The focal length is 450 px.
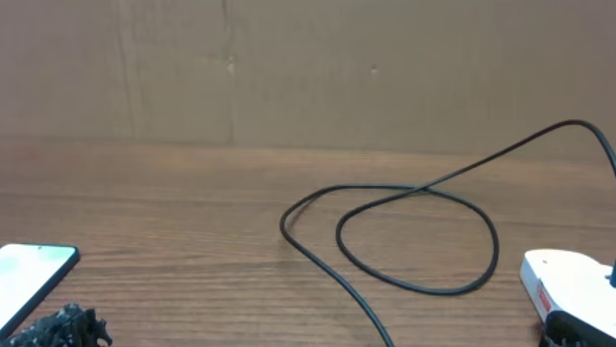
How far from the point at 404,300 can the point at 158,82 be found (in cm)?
44.8

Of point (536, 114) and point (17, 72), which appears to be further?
point (17, 72)

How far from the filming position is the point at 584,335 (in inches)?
3.12

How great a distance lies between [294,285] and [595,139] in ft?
1.513

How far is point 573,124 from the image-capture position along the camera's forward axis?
22.22 inches

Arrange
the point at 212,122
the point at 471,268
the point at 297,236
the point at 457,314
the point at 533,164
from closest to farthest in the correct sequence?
the point at 457,314
the point at 471,268
the point at 297,236
the point at 533,164
the point at 212,122

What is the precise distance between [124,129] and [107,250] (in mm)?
280

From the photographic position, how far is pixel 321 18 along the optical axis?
561mm

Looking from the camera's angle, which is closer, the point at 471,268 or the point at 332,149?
the point at 471,268

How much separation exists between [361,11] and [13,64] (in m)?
0.490

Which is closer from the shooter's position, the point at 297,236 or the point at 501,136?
the point at 297,236

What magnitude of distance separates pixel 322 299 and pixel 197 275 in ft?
0.366

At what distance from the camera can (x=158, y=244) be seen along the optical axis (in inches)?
17.10

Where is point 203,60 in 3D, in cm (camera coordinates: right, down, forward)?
(-13.9, -15.1, 60.3)

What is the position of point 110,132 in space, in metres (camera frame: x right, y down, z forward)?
(-0.289, -0.060, 0.667)

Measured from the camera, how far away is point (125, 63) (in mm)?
618

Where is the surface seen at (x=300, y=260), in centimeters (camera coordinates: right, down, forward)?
(-0.6, 7.8, 41.0)

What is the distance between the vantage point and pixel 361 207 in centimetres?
48.5

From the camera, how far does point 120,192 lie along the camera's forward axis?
0.529 m

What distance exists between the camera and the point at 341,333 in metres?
0.332

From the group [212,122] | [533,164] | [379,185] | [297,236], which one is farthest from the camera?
[212,122]

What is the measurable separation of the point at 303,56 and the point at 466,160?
0.839 feet

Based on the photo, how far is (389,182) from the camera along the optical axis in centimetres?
53.8
